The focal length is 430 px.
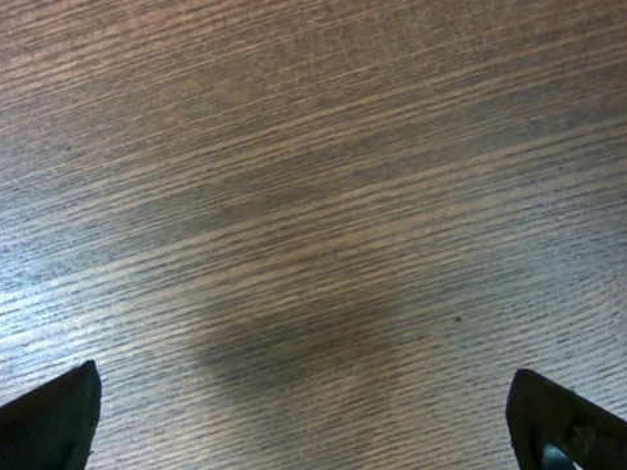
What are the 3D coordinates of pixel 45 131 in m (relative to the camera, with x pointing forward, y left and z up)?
(0.127, 0.082, 0.032)

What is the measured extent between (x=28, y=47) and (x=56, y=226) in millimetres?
56

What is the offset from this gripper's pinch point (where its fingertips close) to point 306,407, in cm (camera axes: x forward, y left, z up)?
(3.5, 0.0, -1.8)

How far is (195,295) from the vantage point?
5.06 inches

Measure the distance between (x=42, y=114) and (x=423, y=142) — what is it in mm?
117

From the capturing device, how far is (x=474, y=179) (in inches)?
5.14

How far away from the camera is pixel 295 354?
129 mm

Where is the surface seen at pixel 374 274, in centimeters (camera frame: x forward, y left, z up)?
(13.0, -1.8, -1.2)

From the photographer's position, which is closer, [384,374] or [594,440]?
[594,440]

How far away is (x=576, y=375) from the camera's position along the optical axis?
132 mm

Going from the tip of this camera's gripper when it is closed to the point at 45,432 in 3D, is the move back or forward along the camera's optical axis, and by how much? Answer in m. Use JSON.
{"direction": "back", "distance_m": 0.020}

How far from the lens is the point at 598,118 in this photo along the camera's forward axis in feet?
0.43

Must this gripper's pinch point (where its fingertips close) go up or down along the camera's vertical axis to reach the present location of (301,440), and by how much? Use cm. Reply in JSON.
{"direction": "down", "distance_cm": 2.9}

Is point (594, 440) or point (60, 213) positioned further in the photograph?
point (60, 213)

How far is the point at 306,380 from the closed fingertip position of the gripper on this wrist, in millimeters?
36

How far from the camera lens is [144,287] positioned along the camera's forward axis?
12.8 cm

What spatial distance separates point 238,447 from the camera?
0.423 ft

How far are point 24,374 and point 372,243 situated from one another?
114 millimetres

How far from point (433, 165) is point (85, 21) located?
11.5 cm

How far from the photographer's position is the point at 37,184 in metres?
0.13

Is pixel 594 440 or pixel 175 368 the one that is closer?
pixel 594 440

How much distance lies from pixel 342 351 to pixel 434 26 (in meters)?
0.10

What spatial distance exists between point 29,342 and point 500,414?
5.78 inches

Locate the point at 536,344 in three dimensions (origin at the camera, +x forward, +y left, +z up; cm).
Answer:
(13.2, -6.9, -3.4)

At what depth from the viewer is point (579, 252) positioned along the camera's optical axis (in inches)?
5.20
